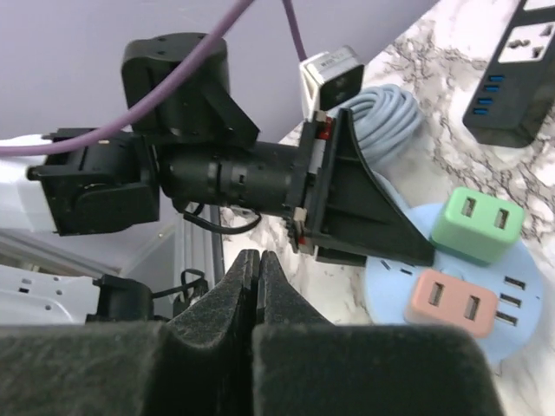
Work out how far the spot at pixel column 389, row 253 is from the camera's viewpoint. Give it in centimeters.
24.7 centimeters
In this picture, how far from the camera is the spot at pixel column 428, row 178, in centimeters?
35.7 centimeters
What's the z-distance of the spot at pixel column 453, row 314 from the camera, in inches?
7.6 inches
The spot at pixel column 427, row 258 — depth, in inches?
9.6 inches
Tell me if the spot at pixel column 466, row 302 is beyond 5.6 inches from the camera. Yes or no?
yes
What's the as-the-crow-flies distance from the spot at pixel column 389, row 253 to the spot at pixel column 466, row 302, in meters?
0.061 meters
